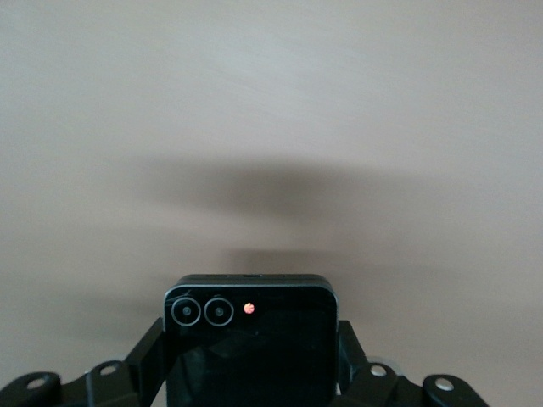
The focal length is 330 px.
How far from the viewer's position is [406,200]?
8.41 inches

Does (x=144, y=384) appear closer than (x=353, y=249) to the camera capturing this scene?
Yes

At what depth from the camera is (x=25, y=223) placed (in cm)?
22.2

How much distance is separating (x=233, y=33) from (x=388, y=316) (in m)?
0.213

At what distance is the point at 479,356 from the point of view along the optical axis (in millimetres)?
239

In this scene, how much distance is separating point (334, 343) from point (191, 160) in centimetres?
13.9

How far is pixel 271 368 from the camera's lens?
0.133m

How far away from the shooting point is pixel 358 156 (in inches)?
8.18

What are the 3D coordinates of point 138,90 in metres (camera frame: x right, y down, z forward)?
(-0.083, -0.072, 0.201)

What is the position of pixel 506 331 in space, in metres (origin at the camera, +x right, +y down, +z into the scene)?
(0.167, 0.089, 0.234)

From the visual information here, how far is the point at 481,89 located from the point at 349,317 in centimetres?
17.0

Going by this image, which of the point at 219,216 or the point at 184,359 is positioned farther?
the point at 219,216

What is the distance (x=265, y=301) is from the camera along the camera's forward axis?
13.1cm

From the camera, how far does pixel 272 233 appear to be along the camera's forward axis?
8.68 inches

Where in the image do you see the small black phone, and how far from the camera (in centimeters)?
[250, 340], 13.2 centimeters

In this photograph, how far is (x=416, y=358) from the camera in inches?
9.46

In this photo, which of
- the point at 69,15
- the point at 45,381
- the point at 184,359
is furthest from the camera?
the point at 69,15

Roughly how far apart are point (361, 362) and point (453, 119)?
6.30 inches
